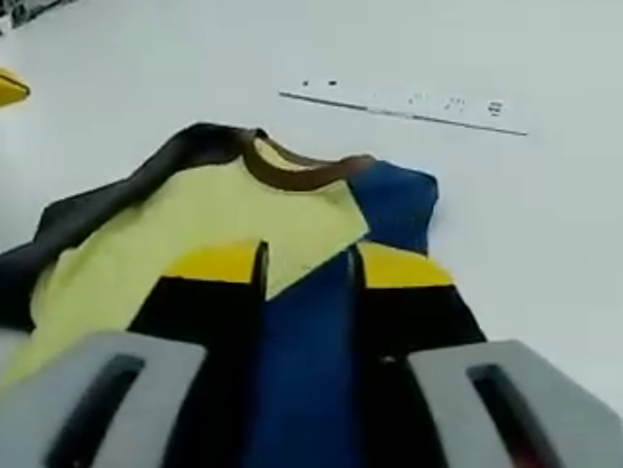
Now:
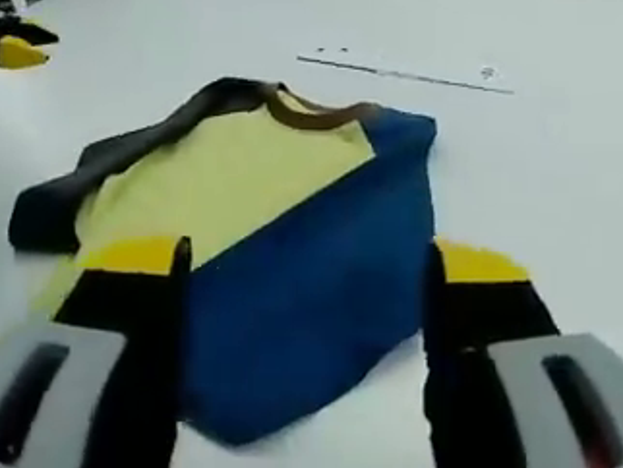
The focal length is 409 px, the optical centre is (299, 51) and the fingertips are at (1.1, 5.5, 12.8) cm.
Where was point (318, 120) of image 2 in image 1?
[299, 178]
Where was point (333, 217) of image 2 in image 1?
[320, 307]
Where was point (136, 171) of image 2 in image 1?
[96, 240]
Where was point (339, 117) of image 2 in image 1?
[324, 173]
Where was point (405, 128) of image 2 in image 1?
[401, 190]
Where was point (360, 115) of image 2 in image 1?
[349, 171]
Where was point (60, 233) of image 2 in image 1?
[18, 310]
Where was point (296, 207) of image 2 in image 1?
[279, 296]
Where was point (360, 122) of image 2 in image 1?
[349, 182]
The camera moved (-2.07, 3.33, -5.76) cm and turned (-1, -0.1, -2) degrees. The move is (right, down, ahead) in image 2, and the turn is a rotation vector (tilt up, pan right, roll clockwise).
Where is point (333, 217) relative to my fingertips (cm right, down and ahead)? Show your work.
Match in image 1: (320, 307)
Lens distortion: too large to triangulate
Estimated depth ≈ 26.6 cm
Right of the camera ≈ 2.4 cm
Down from the camera ≈ 11.5 cm
Offset = (right, down, depth) - fingertips = (2.4, 11.5, 26.6) - (1.1, 5.5, 12.8) = (1.3, 6.0, 13.8) cm
Between the fingers? no
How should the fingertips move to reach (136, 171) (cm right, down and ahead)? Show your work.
Match in image 1: (96, 240)
Lens distortion: too large to triangulate
Estimated depth ≈ 33.6 cm
Right of the camera ≈ -14.6 cm
Down from the camera ≈ 10.8 cm
Offset = (right, down, depth) - fingertips = (-14.6, 10.8, 33.6) - (1.1, 5.5, 12.8) = (-15.7, 5.3, 20.8) cm
Between the fingers? no
